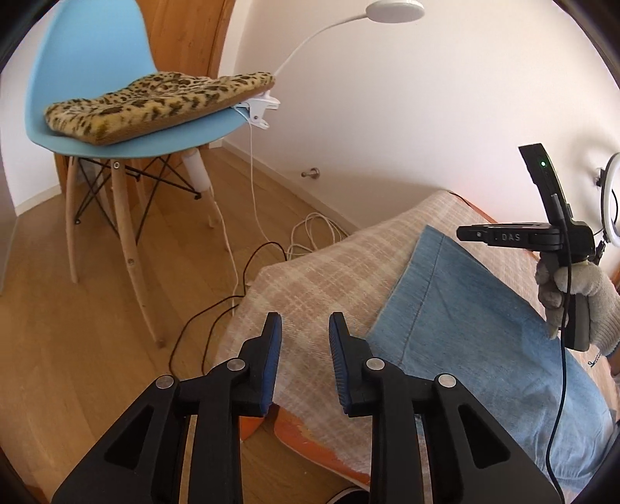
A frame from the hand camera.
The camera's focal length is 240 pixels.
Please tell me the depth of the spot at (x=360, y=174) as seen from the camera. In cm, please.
80.9 cm
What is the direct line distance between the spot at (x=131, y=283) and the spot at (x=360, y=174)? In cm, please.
83.1 cm
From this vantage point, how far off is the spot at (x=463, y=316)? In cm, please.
19.3 cm
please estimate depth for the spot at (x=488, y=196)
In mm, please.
518 mm
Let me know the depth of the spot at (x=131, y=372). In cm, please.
38.5 cm
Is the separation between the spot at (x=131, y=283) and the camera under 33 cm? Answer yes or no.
No
